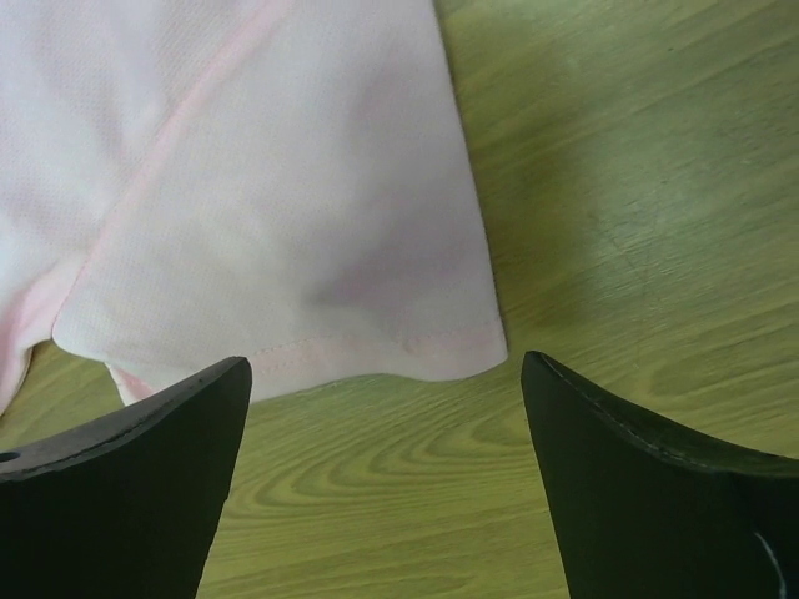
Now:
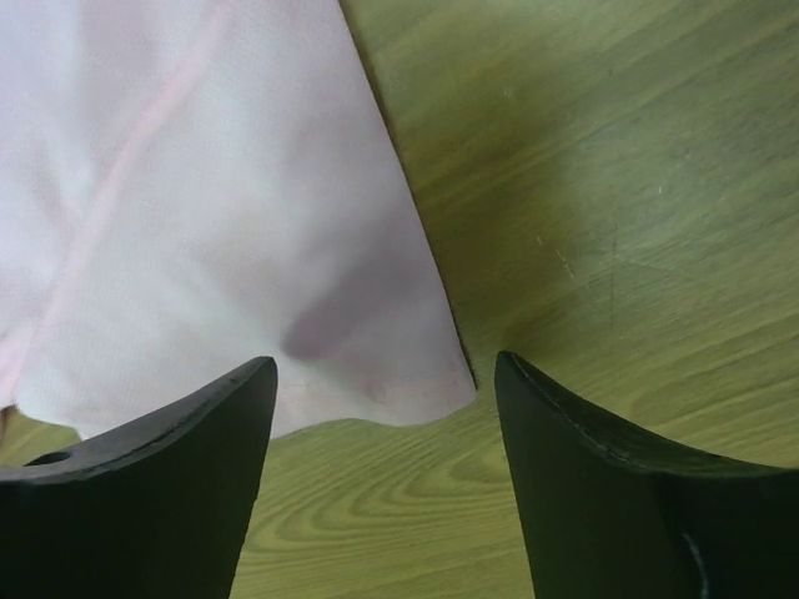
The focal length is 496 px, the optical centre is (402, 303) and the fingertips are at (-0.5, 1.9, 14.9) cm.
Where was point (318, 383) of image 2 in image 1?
[355, 335]
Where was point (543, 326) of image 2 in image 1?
[577, 292]
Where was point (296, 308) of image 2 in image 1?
[342, 257]
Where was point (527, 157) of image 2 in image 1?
[581, 127]
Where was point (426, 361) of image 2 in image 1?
[464, 318]
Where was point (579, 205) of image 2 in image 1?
[625, 177]
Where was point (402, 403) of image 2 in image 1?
[437, 358]
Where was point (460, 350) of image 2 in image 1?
[496, 310]
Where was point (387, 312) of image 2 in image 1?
[431, 267]
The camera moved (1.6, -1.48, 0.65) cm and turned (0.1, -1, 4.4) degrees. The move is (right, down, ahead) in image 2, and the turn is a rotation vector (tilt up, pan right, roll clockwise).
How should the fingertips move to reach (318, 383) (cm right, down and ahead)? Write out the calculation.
Same point in image 1: (355, 335)
Lens distortion: small
Without the rotation = (355, 335) rotated by (-0.1, 1, -4.4) degrees = (366, 339)
Shift in x = 366 − 318 = 48 px
Pixels from centre = 366 − 402 = -36 px
Depth = (focal length × move right − pixels from centre × move ahead) ÷ shift = (496 × 1.6 − (-36) × 0.65) ÷ 48 = (793.6 − (-23.4)) ÷ 48 = 817 ÷ 48 = 17.0 cm
Right of the camera = (x − centre x) × depth ÷ focal length = (318 − 402) × 17.0 ÷ 496 = -2.9 cm
Down from the camera = (y − centre y) × depth ÷ focal length = (383 − 303) × 17.0 ÷ 496 = 2.7 cm
From the fingertips = (right, down, depth) − fingertips = (-2.9, 2.7, 17.0) − (-0.5, 1.9, 14.9) = (-2.4, 0.8, 2.1) cm
If I closed now, would that point be between the fingertips? no
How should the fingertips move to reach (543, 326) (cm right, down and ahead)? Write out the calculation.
Same point in image 1: (577, 292)
Lens distortion: small
Without the rotation = (577, 292) rotated by (-0.1, 1, -4.4) degrees = (585, 279)
Shift in y = 279 − 326 = -47 px
Pixels from centre = 279 − 303 = -24 px
Depth = (focal length × move down − pixels from centre × move ahead) ÷ shift = (496 × (-1.48) − (-24) × 0.65) ÷ (-47) = (-734.08 − (-15.6)) ÷ (-47) = -718.48 ÷ (-47) = 15.3 cm
Right of the camera = (x − centre x) × depth ÷ focal length = (543 − 402) × 15.3 ÷ 496 = 4.3 cm
Down from the camera = (y − centre y) × depth ÷ focal length = (326 − 303) × 15.3 ÷ 496 = 0.7 cm
From the fingertips = (right, down, depth) − fingertips = (4.3, 0.7, 15.3) − (-0.5, 1.9, 14.9) = (4.8, -1.2, 0.4) cm
If I closed now, would that point be between the fingertips? maybe
